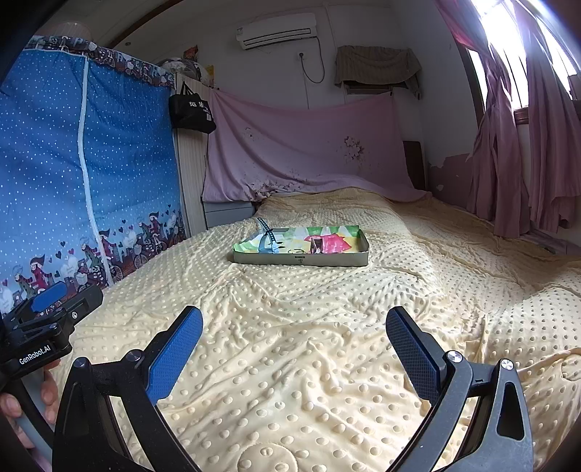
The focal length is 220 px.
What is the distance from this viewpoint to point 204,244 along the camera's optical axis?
72.1cm

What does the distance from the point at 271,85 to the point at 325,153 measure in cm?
88.6

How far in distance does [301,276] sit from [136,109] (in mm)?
1296

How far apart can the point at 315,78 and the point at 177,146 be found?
1365 millimetres

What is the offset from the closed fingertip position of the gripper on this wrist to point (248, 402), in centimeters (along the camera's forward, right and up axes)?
(5.9, -4.6, -12.8)

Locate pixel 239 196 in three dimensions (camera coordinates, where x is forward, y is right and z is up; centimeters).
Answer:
(160.6, -39.0, 36.3)

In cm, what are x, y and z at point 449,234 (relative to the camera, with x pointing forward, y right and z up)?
(80.1, 68.8, 4.5)

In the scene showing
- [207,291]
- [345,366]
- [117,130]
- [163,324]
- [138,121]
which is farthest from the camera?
[138,121]

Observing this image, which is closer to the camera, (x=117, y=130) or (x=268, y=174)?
(x=117, y=130)

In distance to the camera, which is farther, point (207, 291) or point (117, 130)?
point (117, 130)

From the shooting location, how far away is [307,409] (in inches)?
7.02

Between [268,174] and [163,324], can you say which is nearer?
[163,324]

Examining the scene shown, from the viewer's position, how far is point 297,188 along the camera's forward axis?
1.60 m

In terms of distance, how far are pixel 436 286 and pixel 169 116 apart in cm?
168.7

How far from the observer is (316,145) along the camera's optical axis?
1773mm

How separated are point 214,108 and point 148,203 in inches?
49.32

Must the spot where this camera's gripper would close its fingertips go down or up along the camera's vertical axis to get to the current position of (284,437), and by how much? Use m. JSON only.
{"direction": "down", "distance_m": 0.133}

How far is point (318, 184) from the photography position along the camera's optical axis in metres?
1.57

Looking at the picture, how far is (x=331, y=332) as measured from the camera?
28.4 cm

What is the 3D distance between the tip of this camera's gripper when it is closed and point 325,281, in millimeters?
340

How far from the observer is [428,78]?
116.7cm

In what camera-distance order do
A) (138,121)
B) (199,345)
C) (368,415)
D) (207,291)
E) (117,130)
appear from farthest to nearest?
(138,121) > (117,130) > (207,291) > (199,345) > (368,415)

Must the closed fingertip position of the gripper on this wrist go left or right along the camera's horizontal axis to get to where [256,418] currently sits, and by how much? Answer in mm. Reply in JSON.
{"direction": "left", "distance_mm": 34}

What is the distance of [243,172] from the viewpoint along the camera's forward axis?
5.485 feet

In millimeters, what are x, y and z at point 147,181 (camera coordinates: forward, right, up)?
(1026, -805, 354)

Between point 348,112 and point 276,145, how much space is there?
0.72m

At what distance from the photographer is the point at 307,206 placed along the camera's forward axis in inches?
56.06
